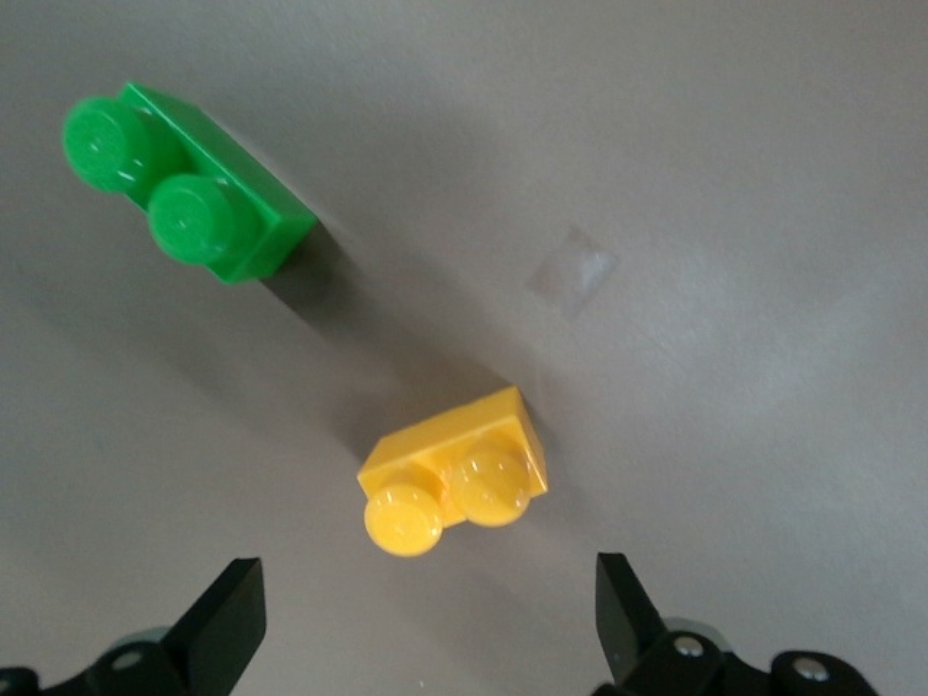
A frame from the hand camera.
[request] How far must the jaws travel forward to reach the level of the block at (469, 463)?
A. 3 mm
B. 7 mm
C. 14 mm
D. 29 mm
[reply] D
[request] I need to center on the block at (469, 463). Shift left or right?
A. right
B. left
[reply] A
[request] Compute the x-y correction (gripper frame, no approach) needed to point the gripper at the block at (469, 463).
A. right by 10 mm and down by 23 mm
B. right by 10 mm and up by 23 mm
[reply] B
